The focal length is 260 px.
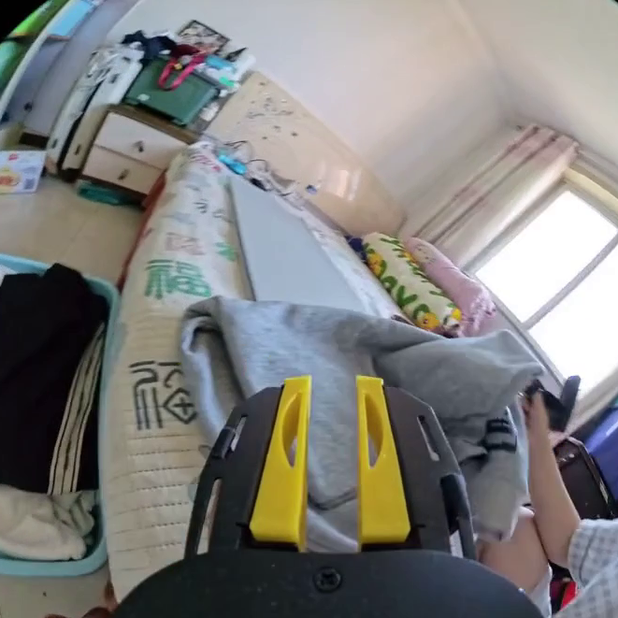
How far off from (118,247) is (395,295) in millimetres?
1607

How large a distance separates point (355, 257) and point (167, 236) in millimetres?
1590

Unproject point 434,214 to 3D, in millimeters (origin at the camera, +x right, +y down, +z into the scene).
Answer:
(1203, -994, 2394)

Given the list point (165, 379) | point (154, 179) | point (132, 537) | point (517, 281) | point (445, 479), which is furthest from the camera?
point (517, 281)

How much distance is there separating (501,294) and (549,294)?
44.6 cm

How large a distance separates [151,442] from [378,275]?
6.008 ft

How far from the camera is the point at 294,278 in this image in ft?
1.99

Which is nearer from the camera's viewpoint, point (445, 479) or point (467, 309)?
point (445, 479)

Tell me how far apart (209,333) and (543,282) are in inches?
101.92

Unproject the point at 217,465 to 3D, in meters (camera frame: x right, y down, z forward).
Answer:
(-0.031, 0.048, 0.070)

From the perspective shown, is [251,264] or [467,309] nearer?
[251,264]

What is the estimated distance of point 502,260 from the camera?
2.08 meters

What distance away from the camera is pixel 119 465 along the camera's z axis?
155 mm

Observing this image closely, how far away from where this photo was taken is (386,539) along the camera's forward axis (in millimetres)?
46

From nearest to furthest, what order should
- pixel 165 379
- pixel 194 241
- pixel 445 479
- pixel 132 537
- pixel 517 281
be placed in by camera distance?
pixel 445 479 → pixel 132 537 → pixel 165 379 → pixel 194 241 → pixel 517 281

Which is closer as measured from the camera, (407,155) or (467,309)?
(467,309)

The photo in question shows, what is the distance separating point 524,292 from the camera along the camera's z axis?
1847 millimetres

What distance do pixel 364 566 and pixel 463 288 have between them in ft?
6.16

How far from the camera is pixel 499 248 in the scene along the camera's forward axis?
207.7 centimetres

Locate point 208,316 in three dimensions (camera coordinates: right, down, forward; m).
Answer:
(-0.113, 0.005, 0.289)

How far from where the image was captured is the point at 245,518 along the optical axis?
5.3 centimetres

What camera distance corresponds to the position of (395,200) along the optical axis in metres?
2.58

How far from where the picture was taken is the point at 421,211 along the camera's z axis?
2.56 metres
